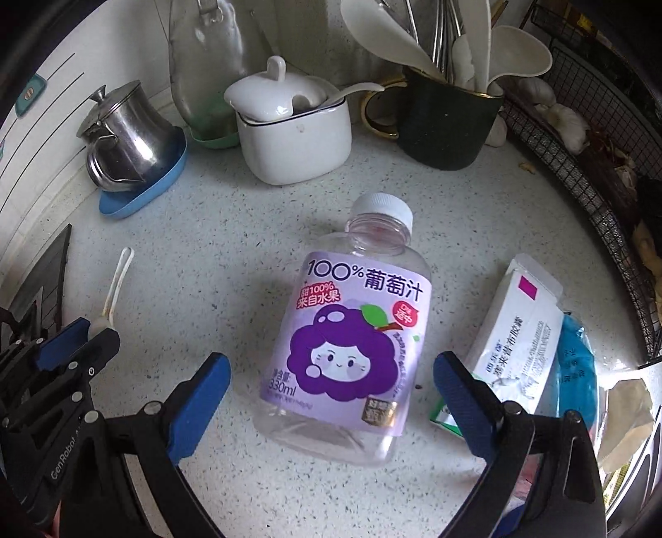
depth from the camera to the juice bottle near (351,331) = 96 millimetres
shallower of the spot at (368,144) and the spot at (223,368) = The spot at (223,368)
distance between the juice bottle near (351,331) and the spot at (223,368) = 56 millimetres
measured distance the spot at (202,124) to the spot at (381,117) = 184 millimetres
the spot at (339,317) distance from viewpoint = 98 millimetres
